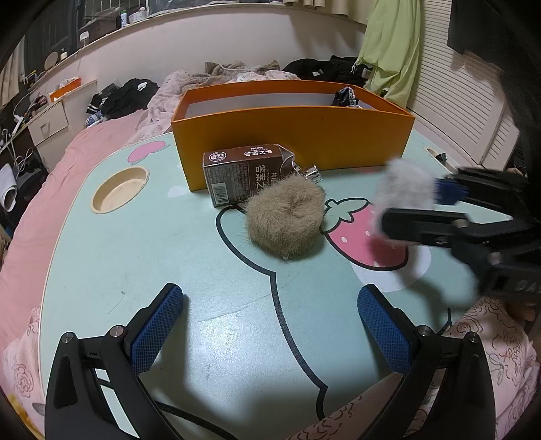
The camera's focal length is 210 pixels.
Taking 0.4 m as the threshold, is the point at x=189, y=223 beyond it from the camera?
no
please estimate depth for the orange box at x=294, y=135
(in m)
0.16
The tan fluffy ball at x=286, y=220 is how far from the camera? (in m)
0.12
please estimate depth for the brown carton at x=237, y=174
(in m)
0.14
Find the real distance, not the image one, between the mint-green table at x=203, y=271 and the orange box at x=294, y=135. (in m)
0.13
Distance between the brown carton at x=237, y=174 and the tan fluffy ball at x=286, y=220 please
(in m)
0.05
